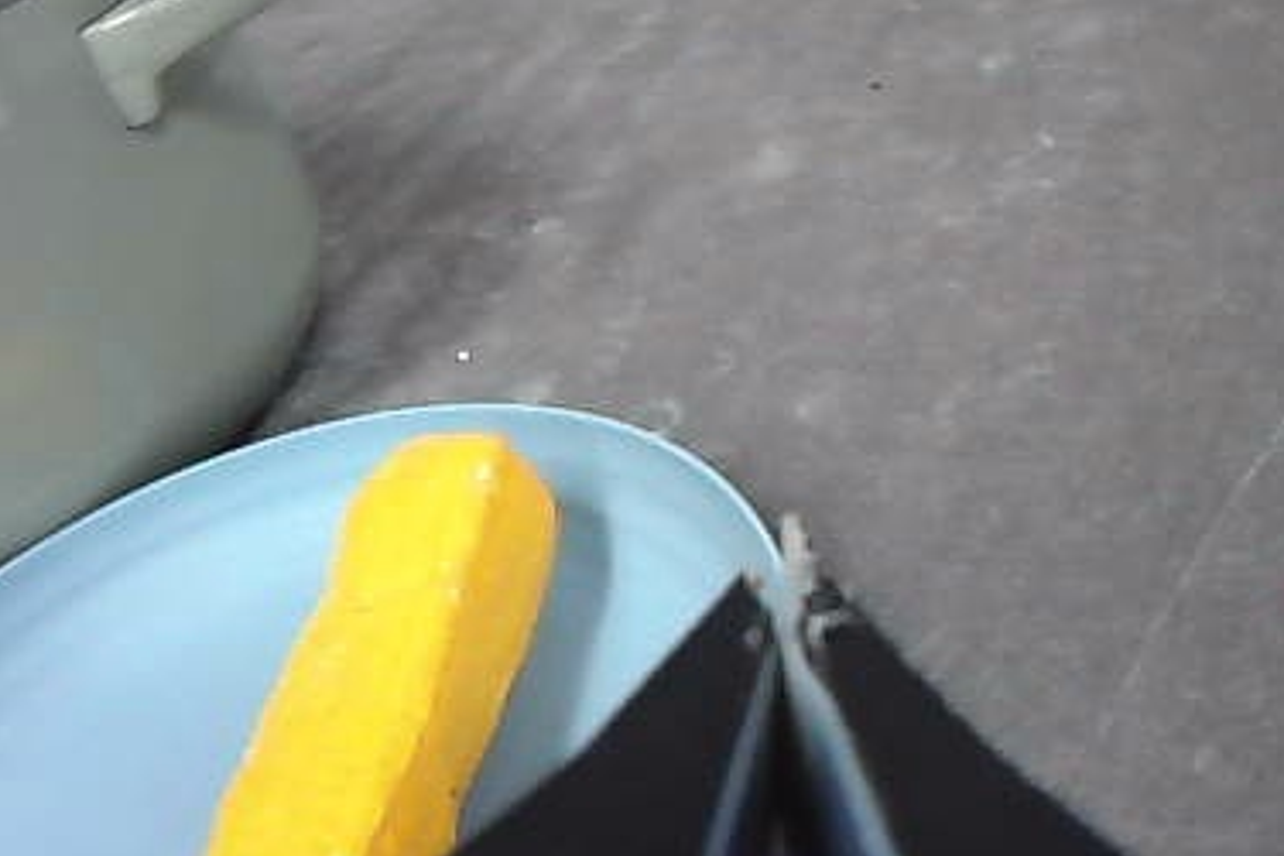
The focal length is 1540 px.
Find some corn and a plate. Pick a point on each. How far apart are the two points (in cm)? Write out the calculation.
Corn: pixel (398, 676), depth ≈ 26.6 cm
Plate: pixel (42, 765), depth ≈ 31.2 cm
Difference across the image ≈ 8.8 cm
Depth difference = 31.2 - 26.6 = 4.6 cm
Straight-line distance = √(difference across the image² + depth difference²) = √(8.8² + 4.6²) = 9.9 cm
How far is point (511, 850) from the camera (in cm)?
8.3
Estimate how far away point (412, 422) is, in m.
0.358
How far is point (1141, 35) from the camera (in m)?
0.506
